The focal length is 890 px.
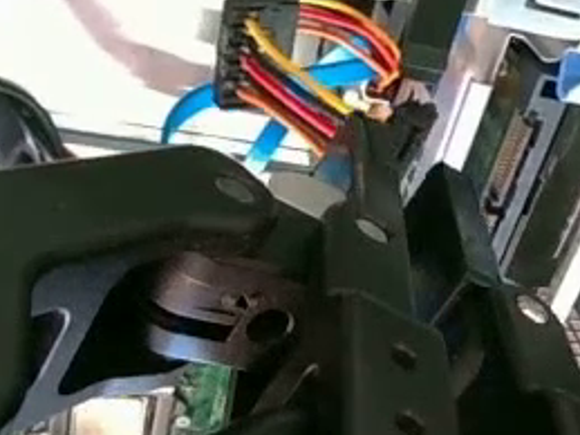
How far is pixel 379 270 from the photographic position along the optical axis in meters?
0.117

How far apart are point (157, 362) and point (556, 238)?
124 millimetres

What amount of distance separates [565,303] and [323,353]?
0.450 feet

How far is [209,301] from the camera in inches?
4.56

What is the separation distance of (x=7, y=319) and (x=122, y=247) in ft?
0.066

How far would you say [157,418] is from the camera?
410 mm

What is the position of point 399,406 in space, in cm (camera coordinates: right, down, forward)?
(1.1, 1.9, 8.8)

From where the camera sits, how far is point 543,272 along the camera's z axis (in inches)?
8.49

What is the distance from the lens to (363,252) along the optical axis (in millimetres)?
118

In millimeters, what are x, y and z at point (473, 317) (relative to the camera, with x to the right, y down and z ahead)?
(27, 15, 129)

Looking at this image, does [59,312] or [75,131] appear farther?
[75,131]

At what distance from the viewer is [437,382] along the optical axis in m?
0.095

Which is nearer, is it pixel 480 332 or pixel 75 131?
pixel 480 332

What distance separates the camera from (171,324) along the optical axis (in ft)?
0.379

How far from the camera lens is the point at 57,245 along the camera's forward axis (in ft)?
0.310

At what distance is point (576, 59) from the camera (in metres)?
0.181

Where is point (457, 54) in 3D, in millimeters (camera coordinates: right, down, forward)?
(40, -39, 211)

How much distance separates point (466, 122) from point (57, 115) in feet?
0.648

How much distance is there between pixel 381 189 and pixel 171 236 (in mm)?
42

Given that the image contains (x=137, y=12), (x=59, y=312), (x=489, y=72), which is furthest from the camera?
(x=137, y=12)

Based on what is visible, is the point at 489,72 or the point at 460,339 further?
the point at 489,72

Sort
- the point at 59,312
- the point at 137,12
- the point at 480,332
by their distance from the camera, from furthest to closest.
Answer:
the point at 137,12 → the point at 480,332 → the point at 59,312

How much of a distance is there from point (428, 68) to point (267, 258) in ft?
0.208
